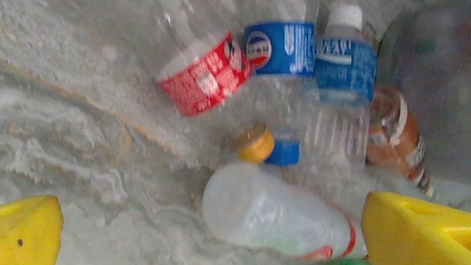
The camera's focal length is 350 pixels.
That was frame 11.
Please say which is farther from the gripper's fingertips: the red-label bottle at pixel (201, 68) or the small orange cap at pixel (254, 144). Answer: the small orange cap
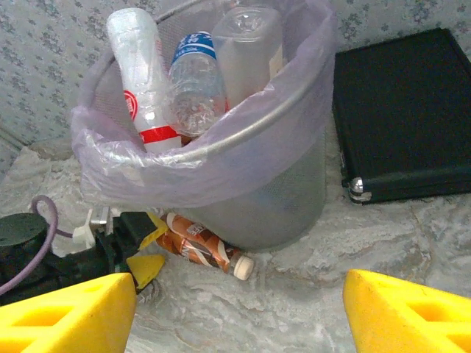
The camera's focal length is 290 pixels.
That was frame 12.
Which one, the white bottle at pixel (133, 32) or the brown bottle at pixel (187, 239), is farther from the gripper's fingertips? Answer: the brown bottle
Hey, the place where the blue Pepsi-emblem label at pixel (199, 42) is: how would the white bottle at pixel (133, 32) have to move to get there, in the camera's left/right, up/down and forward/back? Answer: right by 2.7 inches; down by 0.2 inches; forward by 0.4 inches
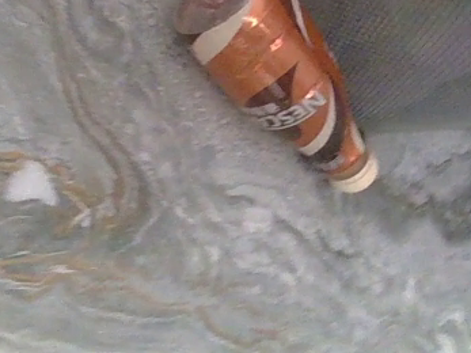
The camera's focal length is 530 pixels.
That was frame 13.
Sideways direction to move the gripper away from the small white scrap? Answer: right
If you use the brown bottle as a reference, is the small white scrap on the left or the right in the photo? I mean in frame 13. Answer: left
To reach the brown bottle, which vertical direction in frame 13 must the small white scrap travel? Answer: up
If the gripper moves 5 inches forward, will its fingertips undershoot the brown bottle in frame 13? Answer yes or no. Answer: yes
